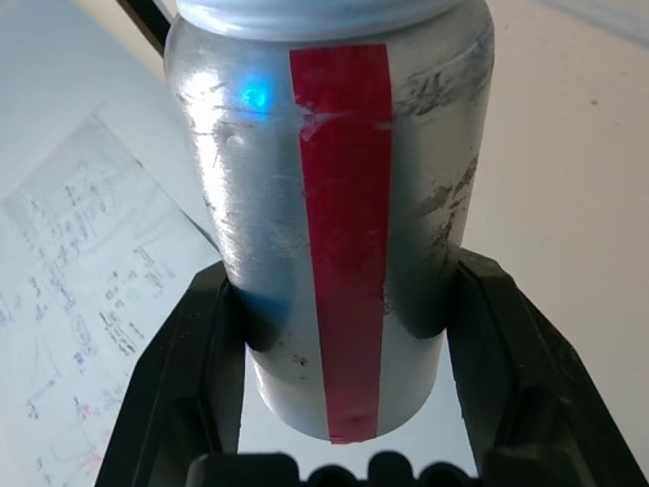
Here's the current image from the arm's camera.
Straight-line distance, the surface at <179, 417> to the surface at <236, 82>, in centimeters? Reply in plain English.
The direct distance between the surface at <179, 417> and the surface at <236, 82> works out to 5.1 centimeters.

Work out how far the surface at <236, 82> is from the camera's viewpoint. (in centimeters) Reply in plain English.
The surface at <236, 82> sits 7.1 centimeters from the camera.

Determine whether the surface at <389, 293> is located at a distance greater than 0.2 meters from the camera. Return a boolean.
false

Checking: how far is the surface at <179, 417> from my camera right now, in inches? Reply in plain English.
Measured from the camera, the surface at <179, 417> is 3.1 inches away.

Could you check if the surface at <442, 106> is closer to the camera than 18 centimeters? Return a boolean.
true

